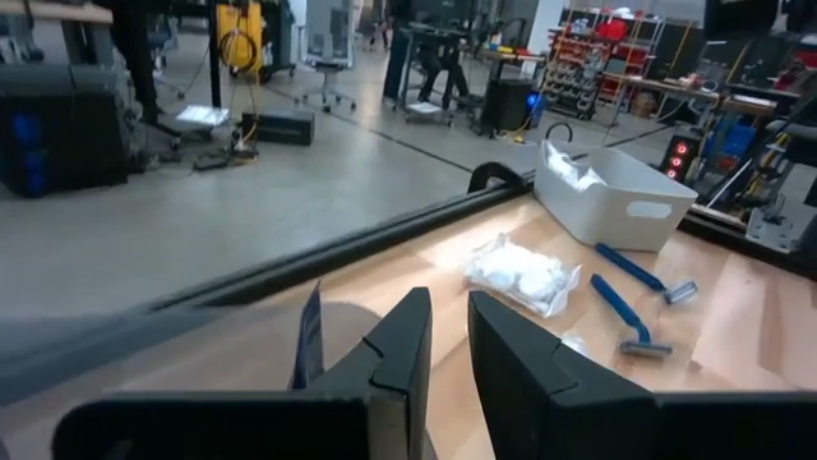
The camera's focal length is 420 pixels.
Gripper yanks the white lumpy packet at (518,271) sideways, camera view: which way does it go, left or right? left
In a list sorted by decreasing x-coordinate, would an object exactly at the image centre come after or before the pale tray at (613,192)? after
